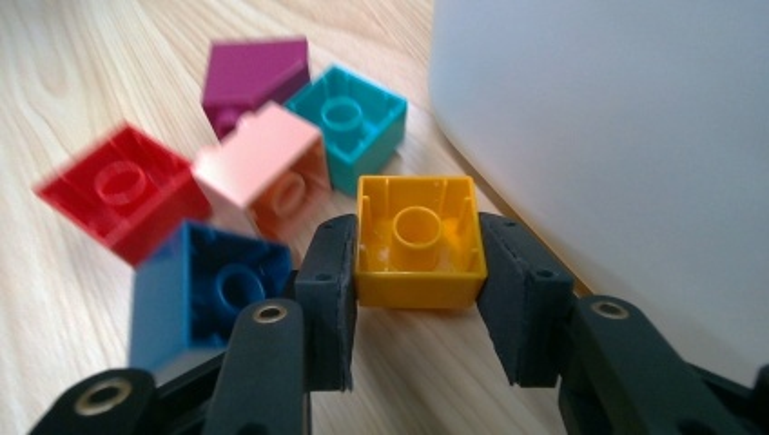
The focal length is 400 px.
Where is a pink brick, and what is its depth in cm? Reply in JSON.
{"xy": [263, 167], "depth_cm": 10.4}
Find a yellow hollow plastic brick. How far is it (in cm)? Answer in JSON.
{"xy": [418, 238], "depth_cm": 9.6}
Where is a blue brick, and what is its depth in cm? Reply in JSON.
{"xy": [205, 292], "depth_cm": 9.3}
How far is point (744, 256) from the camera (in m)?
0.068
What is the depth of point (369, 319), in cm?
11.5
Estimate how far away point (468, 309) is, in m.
0.114
